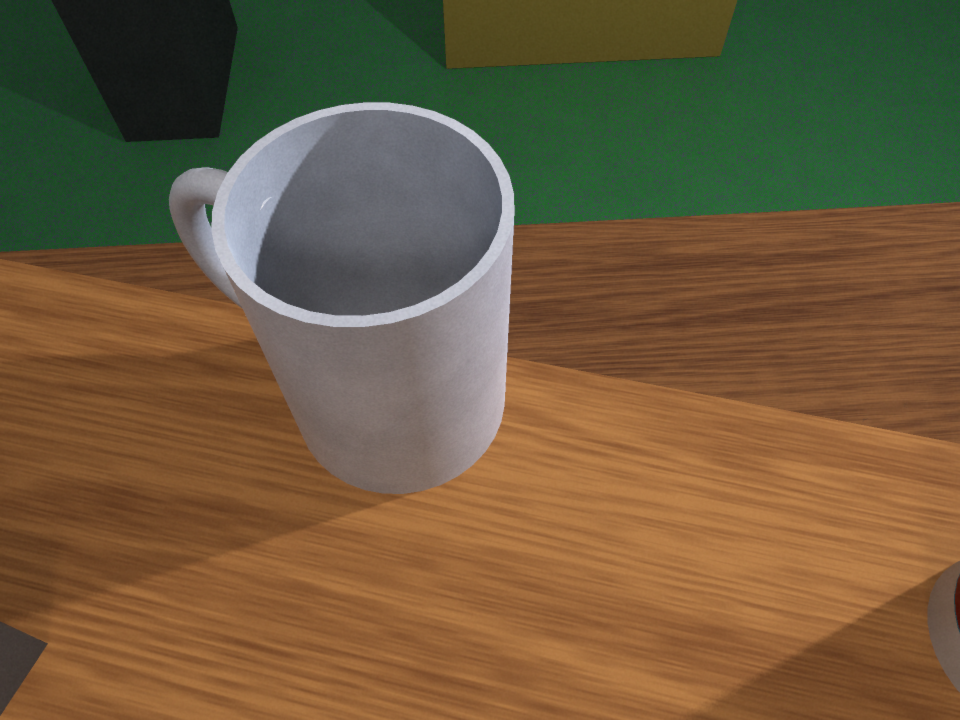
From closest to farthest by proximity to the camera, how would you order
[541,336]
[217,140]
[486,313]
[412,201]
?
[486,313] → [412,201] → [541,336] → [217,140]

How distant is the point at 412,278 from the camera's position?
0.847ft

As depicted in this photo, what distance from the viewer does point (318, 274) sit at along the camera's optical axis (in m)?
0.240

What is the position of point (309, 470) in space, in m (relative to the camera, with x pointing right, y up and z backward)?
(-0.056, -0.037, -0.247)

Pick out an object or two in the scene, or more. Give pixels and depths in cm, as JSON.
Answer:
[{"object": "mug", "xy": [361, 251], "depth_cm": 24.3}]

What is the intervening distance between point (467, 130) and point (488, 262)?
1.73 inches

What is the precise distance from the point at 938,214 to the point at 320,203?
9.87 inches

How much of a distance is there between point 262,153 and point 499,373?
8.9 centimetres

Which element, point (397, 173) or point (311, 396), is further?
point (397, 173)

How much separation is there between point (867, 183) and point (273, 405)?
1409 millimetres

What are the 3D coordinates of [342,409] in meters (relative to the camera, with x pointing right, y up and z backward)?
(-0.036, -0.013, -0.195)

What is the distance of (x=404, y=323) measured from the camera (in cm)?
16.3

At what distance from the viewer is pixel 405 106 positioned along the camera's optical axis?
19.8 cm

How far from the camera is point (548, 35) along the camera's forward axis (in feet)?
4.918

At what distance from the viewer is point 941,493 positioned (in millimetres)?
242

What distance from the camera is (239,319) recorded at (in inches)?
11.00

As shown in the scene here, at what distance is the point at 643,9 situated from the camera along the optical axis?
146.4 cm

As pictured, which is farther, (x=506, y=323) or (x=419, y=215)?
(x=419, y=215)
